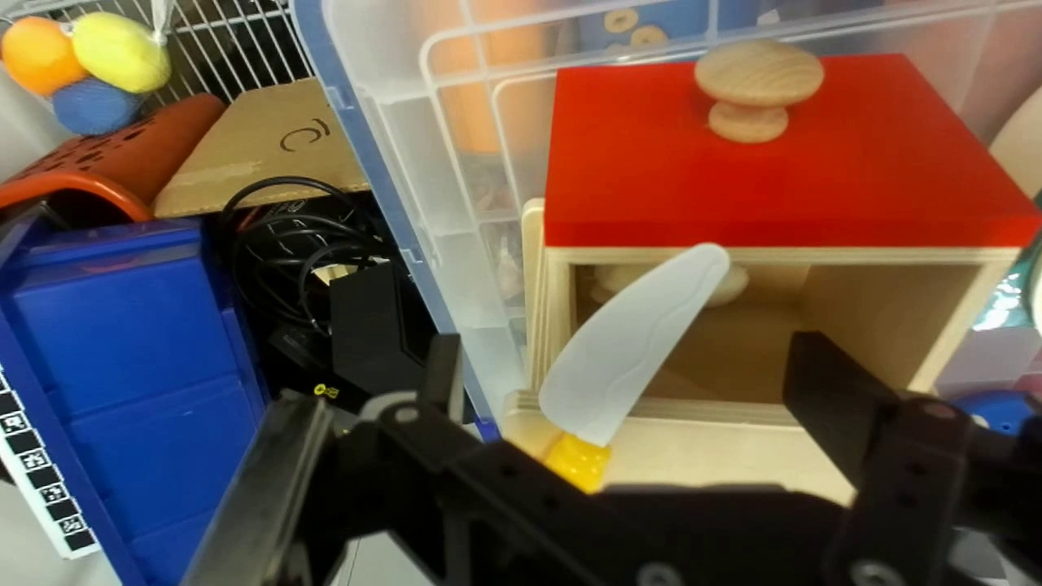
Reading the photo row by row from the bottom, which of the round grained knob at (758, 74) or the white blade would you reach first?
=> the white blade
If I poke the round grained knob on its left side, will it slide toward the centre of the photo?
=> no
Suppose you tipped the photo onto its side so its top edge faced right. Which of the white blade or the round grained knob would sit nearer the right edge?
=> the round grained knob
